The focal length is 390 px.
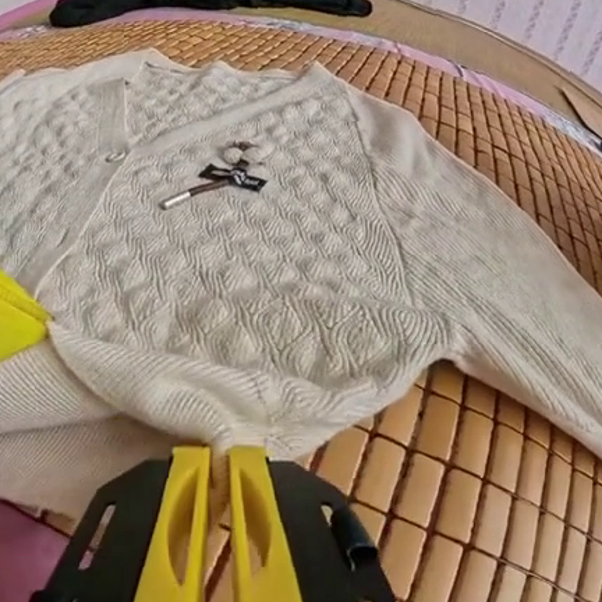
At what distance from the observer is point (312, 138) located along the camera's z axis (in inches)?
13.16

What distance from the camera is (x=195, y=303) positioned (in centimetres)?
20.1

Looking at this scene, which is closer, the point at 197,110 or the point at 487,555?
the point at 487,555

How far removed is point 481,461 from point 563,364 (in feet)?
0.30

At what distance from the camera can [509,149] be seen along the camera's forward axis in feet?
1.41

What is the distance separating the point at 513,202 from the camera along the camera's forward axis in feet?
1.08

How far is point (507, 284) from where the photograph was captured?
25.9 cm

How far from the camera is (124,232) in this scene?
0.23 meters

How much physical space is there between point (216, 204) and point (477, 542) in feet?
0.80

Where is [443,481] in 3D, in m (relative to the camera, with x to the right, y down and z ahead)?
(0.072, 0.080, 0.171)

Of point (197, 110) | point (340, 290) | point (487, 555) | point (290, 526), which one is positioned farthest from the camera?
point (197, 110)

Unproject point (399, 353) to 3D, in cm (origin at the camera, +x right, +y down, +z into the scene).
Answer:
(4.6, 2.2, 18.3)

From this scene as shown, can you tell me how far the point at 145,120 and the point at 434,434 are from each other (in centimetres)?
33.1

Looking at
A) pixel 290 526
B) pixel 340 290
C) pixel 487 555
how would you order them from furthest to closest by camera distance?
1. pixel 340 290
2. pixel 487 555
3. pixel 290 526

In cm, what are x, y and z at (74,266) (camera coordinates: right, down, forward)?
(-12.6, -2.7, 20.5)

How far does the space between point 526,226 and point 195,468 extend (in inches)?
12.83

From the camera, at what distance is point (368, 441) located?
0.589ft

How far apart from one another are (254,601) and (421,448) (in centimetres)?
14.2

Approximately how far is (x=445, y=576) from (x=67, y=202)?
31.0 cm

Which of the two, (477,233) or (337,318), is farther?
(477,233)

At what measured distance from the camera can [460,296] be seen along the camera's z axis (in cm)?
23.8

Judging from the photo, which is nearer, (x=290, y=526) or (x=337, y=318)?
(x=290, y=526)

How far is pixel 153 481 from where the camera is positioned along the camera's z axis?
8.5 centimetres
